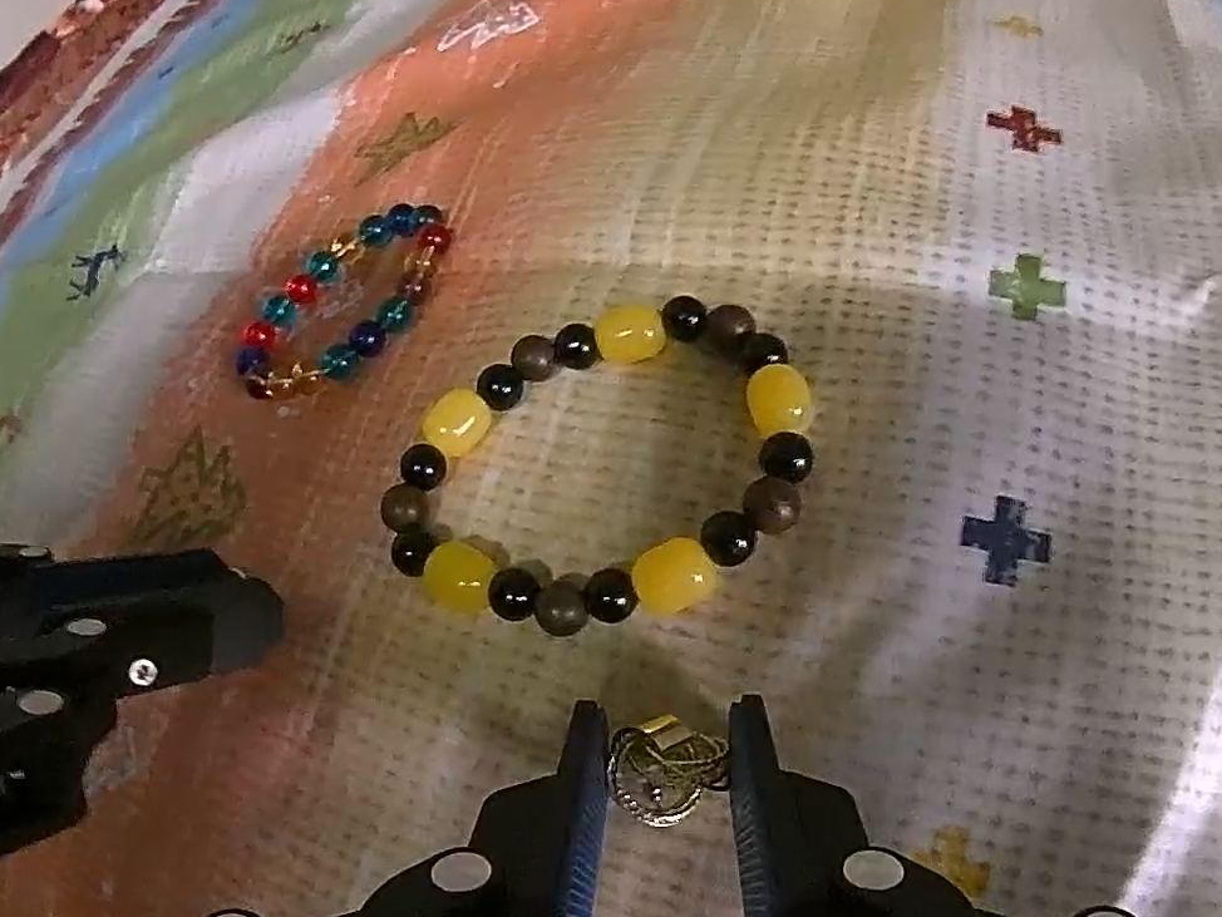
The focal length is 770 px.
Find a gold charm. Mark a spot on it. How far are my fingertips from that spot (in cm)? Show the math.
Where the fingertips would meet: pixel (686, 757), depth ≈ 12.9 cm
Gold charm: pixel (663, 774), depth ≈ 12.2 cm
Ahead = object depth − fingertip depth = 12.2 − 12.9 = -0.7 cm
Right of the fingertips ≈ -0.4 cm
Down from the fingertips ≈ 0.1 cm
Total distance = √(ahead² + right² + down²) = √((-0.7)² + (-0.4)² + 0.1²) = 0.8 cm
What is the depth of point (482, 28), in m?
0.238
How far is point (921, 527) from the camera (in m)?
0.129
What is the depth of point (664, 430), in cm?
14.9
